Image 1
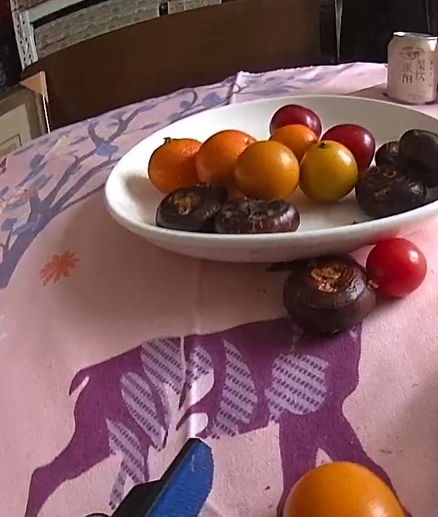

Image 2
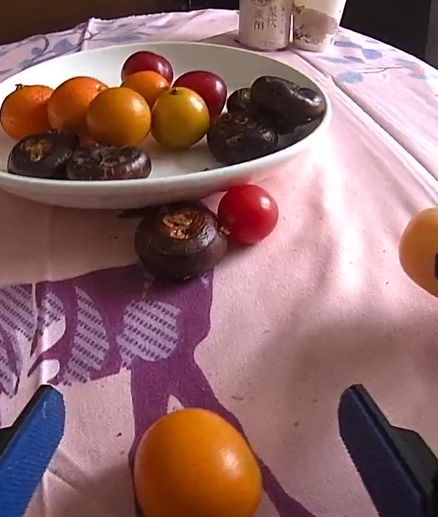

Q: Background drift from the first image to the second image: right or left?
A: Left
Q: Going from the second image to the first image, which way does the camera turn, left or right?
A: Left
